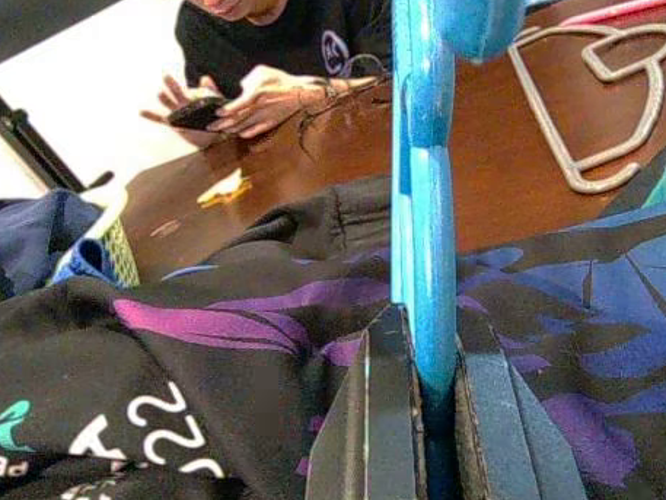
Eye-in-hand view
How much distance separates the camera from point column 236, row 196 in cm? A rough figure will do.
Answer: Roughly 68 centimeters
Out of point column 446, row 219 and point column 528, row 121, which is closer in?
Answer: Point column 446, row 219
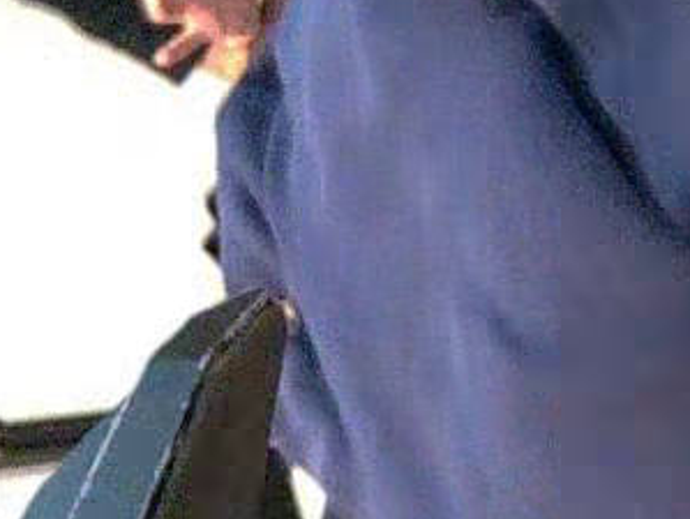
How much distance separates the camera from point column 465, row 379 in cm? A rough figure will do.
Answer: Roughly 20 centimeters
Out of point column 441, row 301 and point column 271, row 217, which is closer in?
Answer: Point column 441, row 301
